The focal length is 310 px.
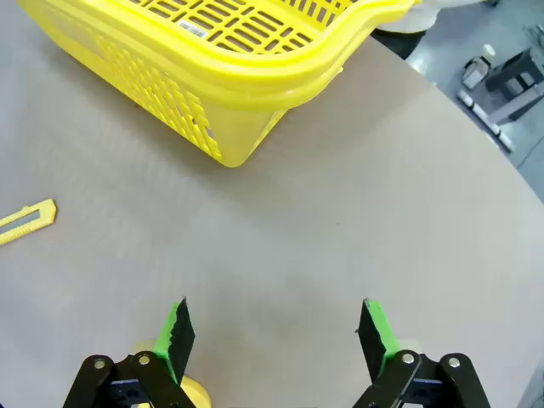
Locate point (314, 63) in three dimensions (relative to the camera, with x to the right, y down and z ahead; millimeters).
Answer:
(11, -38, 73)

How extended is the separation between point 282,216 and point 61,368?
249mm

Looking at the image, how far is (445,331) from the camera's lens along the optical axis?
26.1 centimetres

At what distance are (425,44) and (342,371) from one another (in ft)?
6.482

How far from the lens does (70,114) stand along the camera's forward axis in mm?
253

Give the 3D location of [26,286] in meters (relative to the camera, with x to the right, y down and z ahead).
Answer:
(-0.229, 0.070, 0.216)

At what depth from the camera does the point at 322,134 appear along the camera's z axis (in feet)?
0.920

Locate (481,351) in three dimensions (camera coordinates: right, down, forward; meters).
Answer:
(0.235, 0.158, 0.263)

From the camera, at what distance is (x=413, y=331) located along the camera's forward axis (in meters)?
0.257

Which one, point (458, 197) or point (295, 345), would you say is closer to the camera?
point (295, 345)

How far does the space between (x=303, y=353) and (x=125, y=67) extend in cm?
25.2

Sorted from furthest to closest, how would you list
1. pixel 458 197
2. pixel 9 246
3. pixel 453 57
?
1. pixel 453 57
2. pixel 458 197
3. pixel 9 246

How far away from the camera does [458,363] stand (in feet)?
0.265

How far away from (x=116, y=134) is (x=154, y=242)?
10.8 centimetres

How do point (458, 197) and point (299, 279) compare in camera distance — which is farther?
point (458, 197)

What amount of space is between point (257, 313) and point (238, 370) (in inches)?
2.05

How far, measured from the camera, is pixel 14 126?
24.1 cm

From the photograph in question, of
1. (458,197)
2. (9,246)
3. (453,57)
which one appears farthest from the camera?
(453,57)

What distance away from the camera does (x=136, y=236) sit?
0.791 ft

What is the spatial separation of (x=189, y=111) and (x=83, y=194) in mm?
147

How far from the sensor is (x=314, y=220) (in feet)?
0.867

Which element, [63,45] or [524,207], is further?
[524,207]

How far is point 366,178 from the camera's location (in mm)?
278
